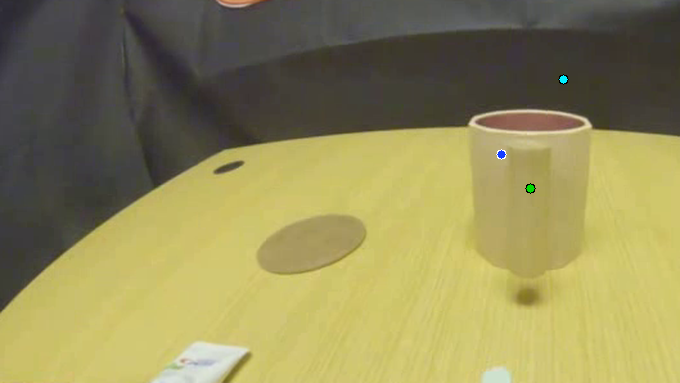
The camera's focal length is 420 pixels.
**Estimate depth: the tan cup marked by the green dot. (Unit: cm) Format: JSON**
{"value_cm": 18.1}

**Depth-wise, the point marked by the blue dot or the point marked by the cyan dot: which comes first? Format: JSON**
{"value": "point marked by the blue dot"}

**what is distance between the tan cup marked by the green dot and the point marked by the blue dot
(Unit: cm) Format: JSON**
{"value_cm": 4.0}

